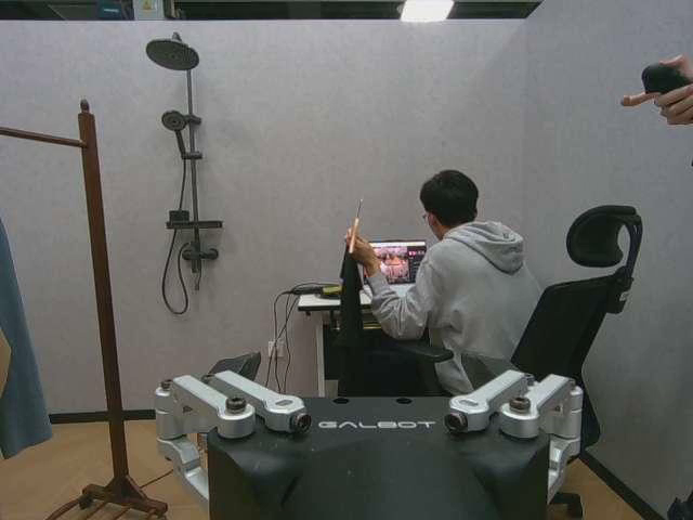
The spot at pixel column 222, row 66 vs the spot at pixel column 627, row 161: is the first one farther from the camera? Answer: Yep
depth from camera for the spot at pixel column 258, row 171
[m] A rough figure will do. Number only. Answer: 2.3
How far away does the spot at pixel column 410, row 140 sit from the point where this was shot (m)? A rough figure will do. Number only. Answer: 2.3
